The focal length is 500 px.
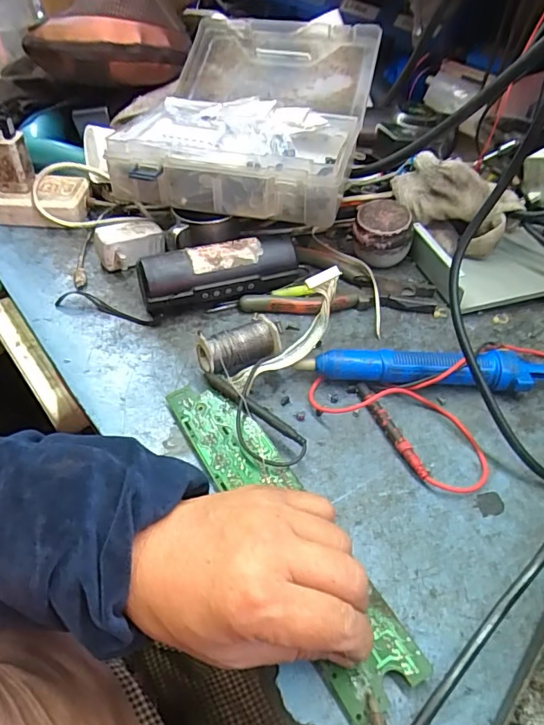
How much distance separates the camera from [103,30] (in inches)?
21.43

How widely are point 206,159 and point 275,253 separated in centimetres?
10.8

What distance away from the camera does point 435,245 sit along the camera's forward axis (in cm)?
54.3

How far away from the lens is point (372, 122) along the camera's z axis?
645 mm

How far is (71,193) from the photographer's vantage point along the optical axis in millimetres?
583

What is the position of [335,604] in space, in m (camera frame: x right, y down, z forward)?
(0.030, 0.115, 0.238)

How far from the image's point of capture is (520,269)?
0.541 meters

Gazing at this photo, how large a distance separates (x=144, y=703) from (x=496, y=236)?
1.750ft

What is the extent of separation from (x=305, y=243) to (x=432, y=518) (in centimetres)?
35.6

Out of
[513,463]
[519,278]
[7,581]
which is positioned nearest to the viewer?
[7,581]

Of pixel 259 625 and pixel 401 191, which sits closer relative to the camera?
pixel 259 625

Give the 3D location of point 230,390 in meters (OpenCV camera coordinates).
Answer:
(-0.032, 0.022, 0.396)

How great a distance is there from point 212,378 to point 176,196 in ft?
0.670

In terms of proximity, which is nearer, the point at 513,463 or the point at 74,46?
the point at 513,463

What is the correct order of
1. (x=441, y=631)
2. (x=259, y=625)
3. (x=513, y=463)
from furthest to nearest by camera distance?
(x=513, y=463) > (x=441, y=631) > (x=259, y=625)

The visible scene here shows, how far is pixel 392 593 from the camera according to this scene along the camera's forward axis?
30.9cm

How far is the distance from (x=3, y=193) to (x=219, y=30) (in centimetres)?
32.9

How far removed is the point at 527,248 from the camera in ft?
1.869

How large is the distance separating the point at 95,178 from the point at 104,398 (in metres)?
0.308

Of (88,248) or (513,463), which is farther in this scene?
(88,248)

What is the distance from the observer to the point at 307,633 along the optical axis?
226 mm

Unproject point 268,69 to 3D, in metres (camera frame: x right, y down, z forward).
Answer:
(-0.005, -0.363, 0.622)

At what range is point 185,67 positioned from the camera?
635mm
